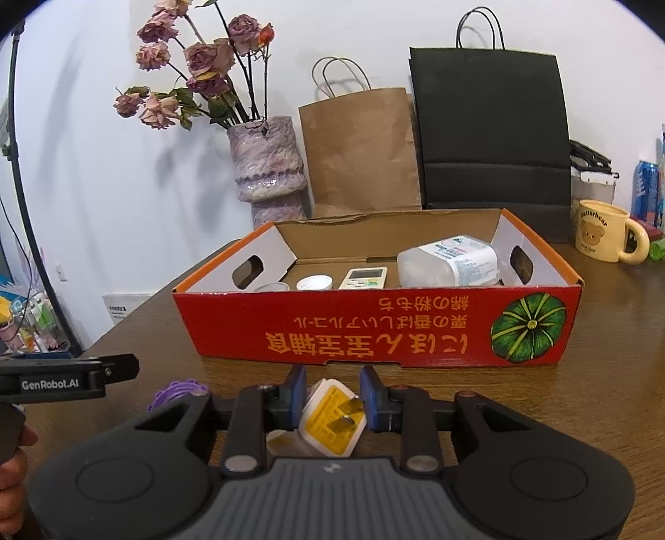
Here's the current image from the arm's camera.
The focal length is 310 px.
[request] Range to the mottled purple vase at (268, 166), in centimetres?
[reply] around 48.8 cm
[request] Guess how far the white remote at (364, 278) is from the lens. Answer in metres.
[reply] around 0.340 m
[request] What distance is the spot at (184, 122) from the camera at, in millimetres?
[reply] around 440 mm
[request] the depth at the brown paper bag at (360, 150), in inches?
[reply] around 19.3 in
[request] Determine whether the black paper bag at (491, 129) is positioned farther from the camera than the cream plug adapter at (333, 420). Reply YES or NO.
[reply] YES
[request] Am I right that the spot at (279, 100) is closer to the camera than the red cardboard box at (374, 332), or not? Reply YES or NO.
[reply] NO
